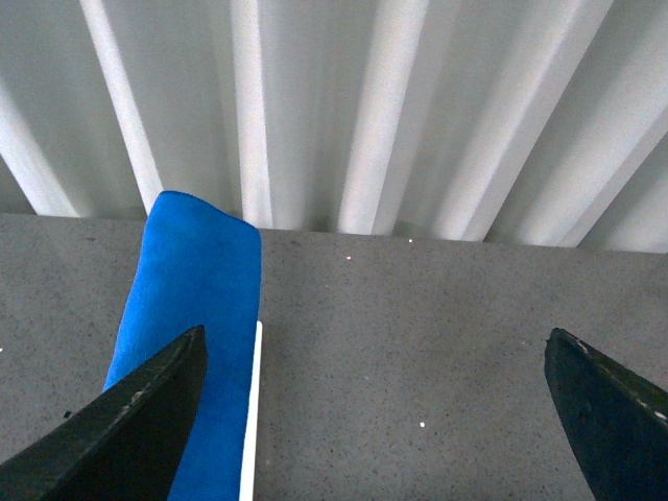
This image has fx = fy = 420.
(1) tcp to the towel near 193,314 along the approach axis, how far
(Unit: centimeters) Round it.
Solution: 18 centimeters
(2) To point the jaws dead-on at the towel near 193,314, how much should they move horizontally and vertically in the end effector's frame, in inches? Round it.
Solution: Left 5 inches and down 5 inches
